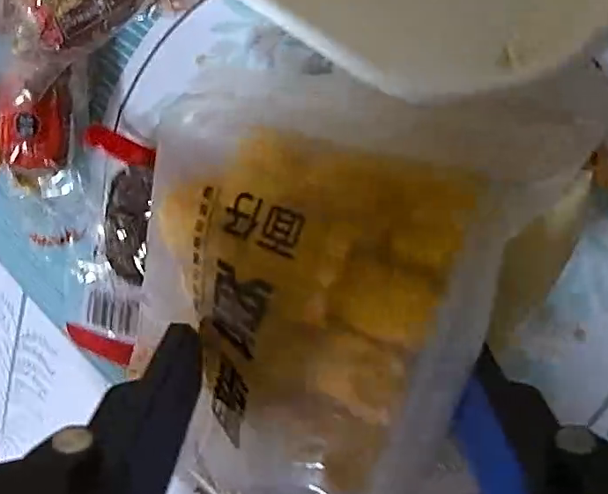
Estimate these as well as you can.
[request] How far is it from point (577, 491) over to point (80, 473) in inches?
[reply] 3.1 inches
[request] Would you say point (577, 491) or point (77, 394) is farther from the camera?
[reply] Point (77, 394)
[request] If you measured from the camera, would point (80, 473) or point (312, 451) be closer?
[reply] Point (80, 473)
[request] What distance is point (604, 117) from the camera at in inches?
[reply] 4.9 inches
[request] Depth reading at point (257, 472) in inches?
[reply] 4.7 inches
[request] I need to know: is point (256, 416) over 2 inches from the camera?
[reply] Yes
